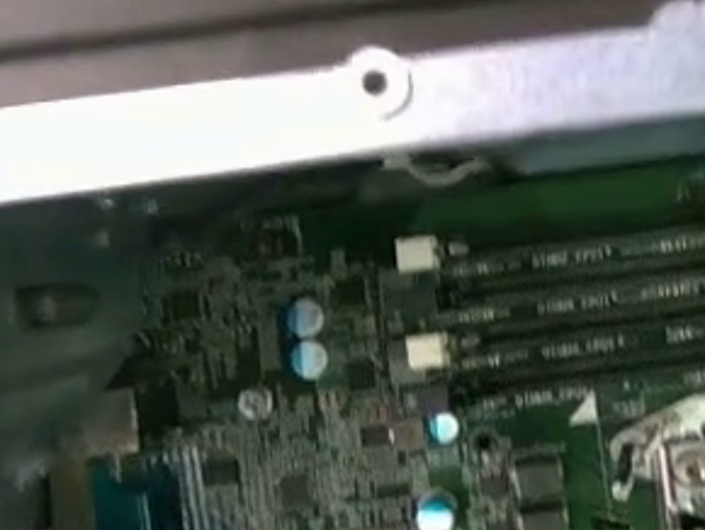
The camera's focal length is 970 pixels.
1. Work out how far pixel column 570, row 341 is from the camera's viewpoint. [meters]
~0.21 m.
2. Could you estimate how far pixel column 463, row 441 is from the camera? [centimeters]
~22 cm.
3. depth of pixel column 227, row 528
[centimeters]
~23 cm.
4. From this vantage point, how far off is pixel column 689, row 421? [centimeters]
~21 cm.
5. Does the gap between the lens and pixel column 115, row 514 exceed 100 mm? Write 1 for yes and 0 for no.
1
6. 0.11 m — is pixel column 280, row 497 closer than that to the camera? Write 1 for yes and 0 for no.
0
